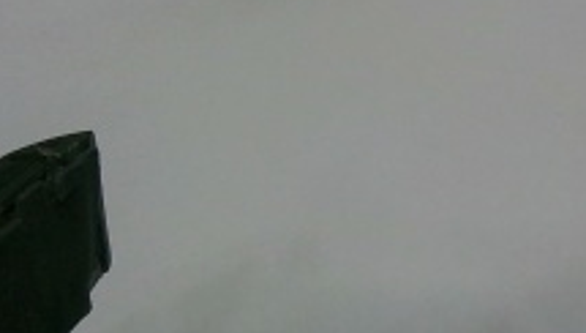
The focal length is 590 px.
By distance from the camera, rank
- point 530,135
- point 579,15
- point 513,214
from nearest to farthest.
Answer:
point 513,214, point 530,135, point 579,15

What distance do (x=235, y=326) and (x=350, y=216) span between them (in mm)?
50

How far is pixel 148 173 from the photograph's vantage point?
0.689 feet

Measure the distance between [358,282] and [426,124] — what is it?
74 millimetres

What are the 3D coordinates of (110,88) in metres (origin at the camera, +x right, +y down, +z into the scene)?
(-0.074, -0.032, 0.245)

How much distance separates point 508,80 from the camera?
233 millimetres

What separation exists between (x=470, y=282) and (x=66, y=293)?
12.1cm

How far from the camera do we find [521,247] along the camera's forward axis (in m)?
0.177

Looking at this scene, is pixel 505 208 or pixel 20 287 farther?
pixel 505 208

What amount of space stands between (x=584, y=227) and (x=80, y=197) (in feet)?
0.510

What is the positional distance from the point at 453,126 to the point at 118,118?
128mm

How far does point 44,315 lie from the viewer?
7.7 cm

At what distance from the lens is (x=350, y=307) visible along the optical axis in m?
0.168

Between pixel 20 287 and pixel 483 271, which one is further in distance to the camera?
pixel 483 271

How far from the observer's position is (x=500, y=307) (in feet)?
0.538

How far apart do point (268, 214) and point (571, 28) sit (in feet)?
0.549

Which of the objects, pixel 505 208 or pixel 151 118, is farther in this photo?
pixel 151 118

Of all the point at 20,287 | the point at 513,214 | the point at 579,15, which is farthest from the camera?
the point at 579,15

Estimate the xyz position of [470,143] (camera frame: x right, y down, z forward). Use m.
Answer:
(0.064, -0.008, 0.210)

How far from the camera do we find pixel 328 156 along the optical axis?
0.687ft

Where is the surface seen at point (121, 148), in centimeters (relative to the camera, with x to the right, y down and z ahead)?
(-6.2, -0.7, 21.9)

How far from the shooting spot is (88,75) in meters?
0.252

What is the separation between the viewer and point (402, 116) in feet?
0.730
